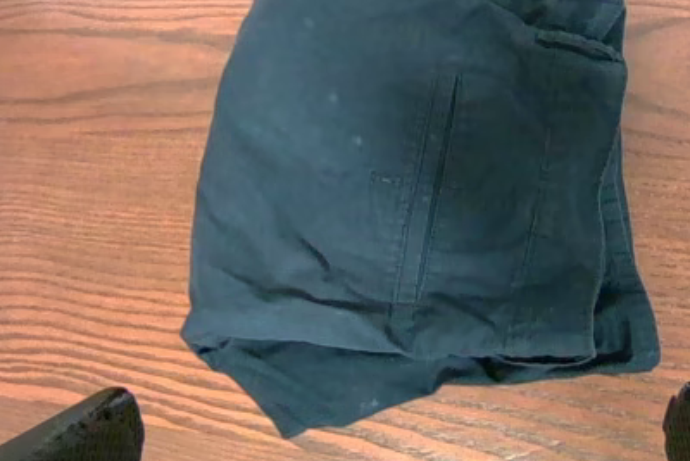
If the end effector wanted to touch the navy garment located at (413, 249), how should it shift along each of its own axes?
right 0.5 centimeters, down 8.3 centimeters and forward 20.7 centimeters
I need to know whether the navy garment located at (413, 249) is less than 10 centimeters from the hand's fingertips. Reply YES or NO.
NO
